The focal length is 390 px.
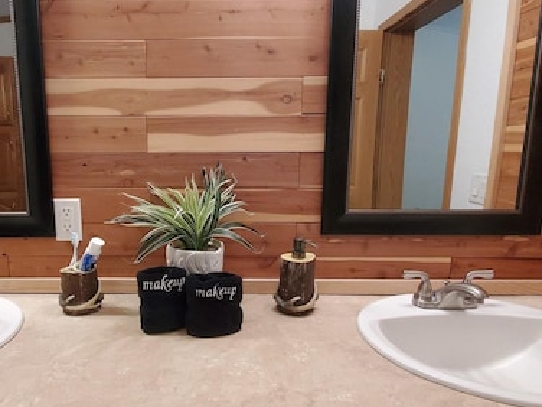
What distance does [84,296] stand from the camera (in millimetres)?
893

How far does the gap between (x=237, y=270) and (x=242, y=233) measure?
11cm

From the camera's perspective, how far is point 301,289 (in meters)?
0.96

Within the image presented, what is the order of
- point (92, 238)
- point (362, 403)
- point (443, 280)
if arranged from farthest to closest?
1. point (443, 280)
2. point (92, 238)
3. point (362, 403)

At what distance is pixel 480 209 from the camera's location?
1141 mm

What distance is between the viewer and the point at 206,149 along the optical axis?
1.03m

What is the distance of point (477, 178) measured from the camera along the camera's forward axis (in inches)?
44.5

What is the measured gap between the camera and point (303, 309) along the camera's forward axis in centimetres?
96

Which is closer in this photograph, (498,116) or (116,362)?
(116,362)

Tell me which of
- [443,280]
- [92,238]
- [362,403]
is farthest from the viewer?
[443,280]

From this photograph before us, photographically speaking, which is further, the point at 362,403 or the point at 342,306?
the point at 342,306

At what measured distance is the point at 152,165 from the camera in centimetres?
102

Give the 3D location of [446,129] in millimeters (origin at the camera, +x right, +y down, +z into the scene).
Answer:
(444, -193, 1086)

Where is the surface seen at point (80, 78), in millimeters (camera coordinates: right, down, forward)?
(-503, -326, 956)

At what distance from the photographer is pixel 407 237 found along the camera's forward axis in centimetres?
113

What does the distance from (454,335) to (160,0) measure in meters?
1.11

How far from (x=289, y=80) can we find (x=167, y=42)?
328mm

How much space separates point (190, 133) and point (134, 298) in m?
0.47

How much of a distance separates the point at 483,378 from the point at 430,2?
36.4 inches

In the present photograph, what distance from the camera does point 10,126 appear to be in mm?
932

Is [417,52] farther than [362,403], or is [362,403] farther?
[417,52]

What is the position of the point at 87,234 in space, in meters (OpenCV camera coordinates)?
(-0.52, 0.09, 1.02)

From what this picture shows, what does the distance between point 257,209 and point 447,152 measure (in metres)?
0.52
